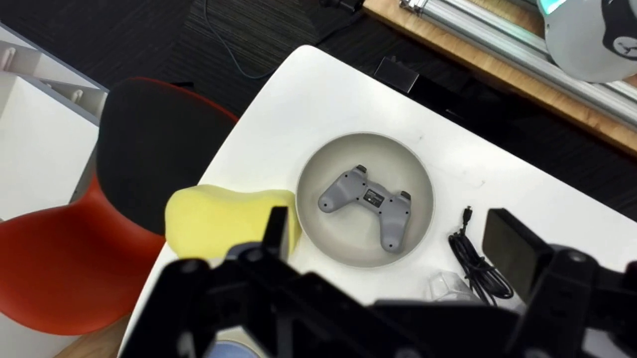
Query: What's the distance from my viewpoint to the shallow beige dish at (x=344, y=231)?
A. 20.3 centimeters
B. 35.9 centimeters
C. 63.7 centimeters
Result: C. 63.7 centimeters
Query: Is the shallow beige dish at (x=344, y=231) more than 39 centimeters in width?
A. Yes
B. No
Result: B. No
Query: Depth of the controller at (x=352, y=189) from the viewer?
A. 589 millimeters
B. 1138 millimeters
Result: A. 589 millimeters
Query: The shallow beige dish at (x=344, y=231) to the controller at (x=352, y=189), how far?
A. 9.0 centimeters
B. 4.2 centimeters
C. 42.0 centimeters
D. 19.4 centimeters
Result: A. 9.0 centimeters
